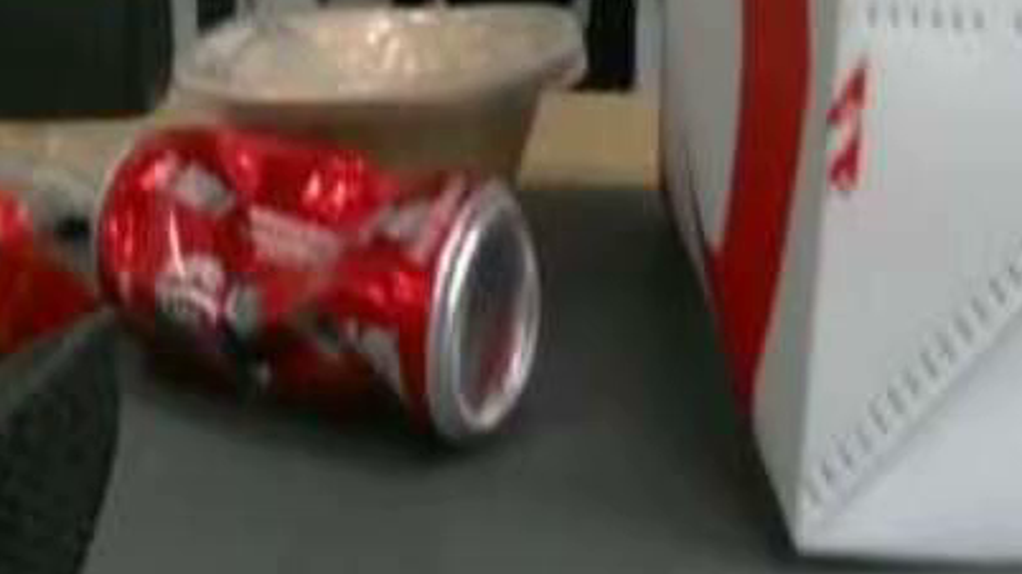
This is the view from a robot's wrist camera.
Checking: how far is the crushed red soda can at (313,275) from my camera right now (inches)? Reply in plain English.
In camera coordinates, the crushed red soda can at (313,275) has a depth of 13.6 in.
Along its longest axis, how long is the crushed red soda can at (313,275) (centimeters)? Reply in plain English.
At its longest, the crushed red soda can at (313,275) measures roughly 14.5 cm.
